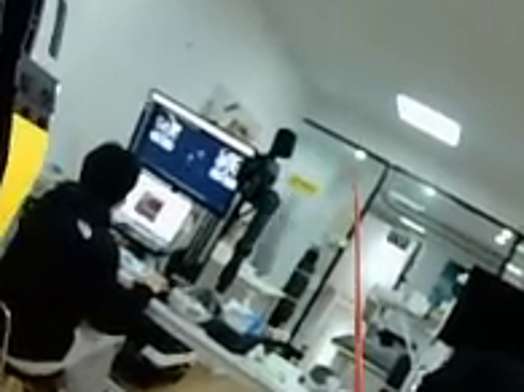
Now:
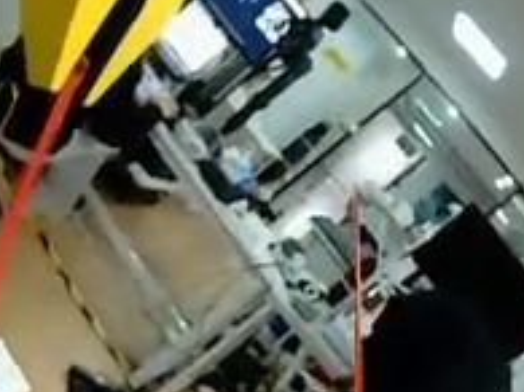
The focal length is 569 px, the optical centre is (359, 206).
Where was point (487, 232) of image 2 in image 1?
[504, 288]
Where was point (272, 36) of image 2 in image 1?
[230, 182]
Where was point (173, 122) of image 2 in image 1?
[165, 294]
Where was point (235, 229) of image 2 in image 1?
[259, 375]
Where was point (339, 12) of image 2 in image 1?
[287, 138]
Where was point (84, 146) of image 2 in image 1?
[90, 342]
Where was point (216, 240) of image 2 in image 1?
out of view
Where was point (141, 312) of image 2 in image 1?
out of view
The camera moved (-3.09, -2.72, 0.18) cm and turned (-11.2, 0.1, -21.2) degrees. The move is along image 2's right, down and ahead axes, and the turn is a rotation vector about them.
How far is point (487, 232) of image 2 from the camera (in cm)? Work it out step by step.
Same point in image 1: (504, 288)
Lens distortion: small
Corrected for the turn = (504, 288) rotated by (11.2, -0.1, 21.2) degrees = (482, 224)
Disparity in y = 224 − 232 = -8 px, too small to triangulate
Depth ≈ 218.1 cm
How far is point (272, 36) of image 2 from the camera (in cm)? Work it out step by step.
Same point in image 1: (230, 182)
Lens distortion: too large to triangulate
Depth ≈ 238.5 cm
